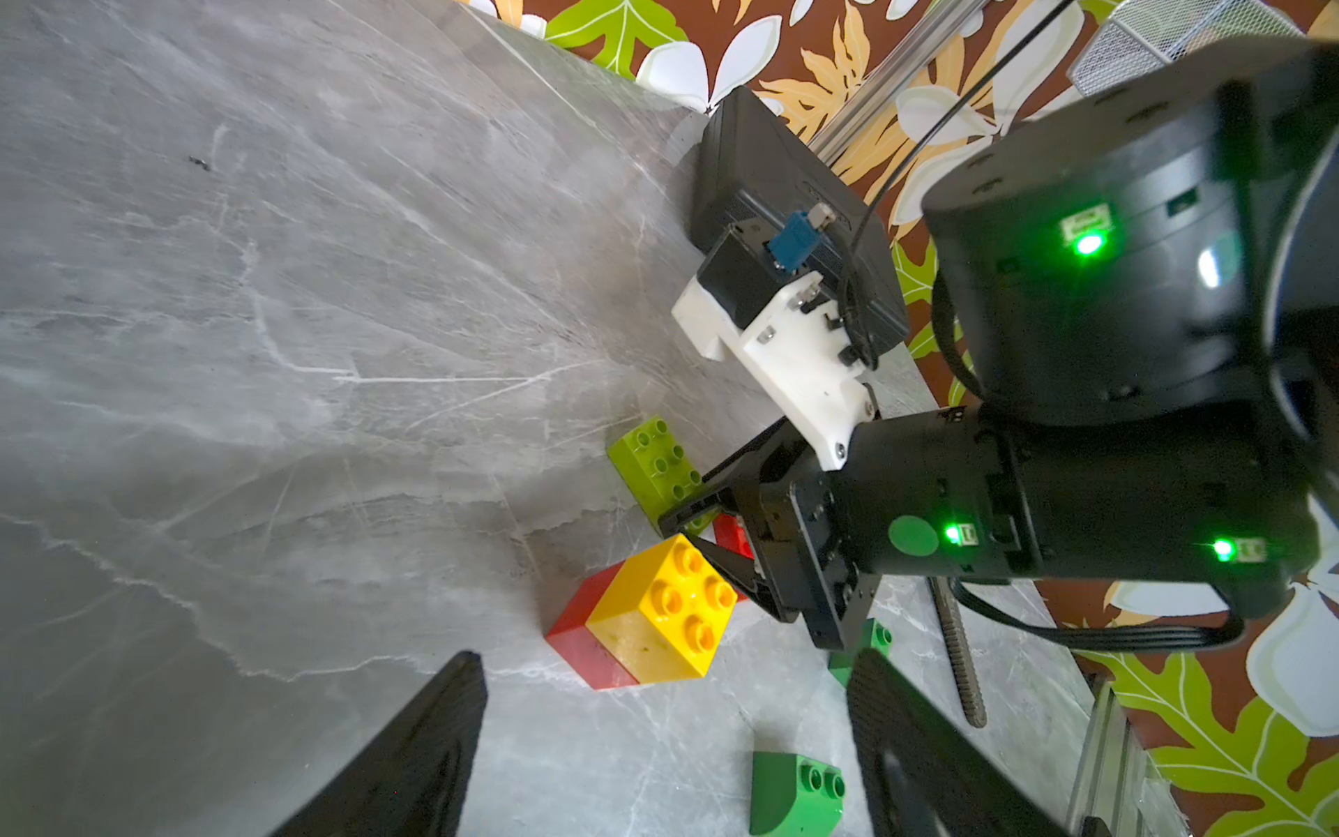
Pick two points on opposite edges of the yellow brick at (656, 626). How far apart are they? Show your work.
True span ≈ 4.7 cm
Endpoints: (620, 663), (714, 570)
Span in the image = √((714 - 620)² + (663 - 570)²) = 132 px
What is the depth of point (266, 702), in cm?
14.5
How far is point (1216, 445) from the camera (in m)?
0.11
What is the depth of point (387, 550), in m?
0.18
